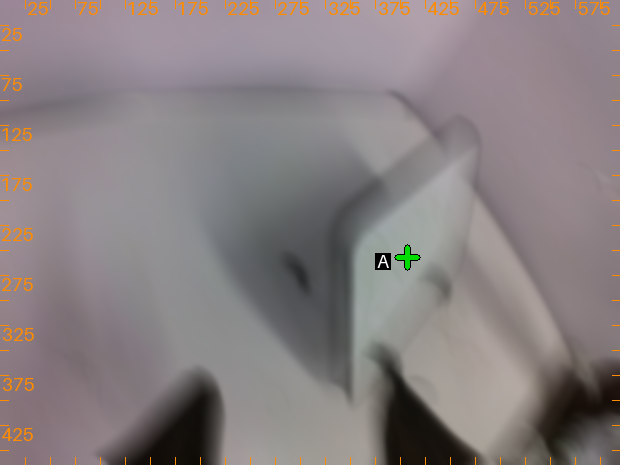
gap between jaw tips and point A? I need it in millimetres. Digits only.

231

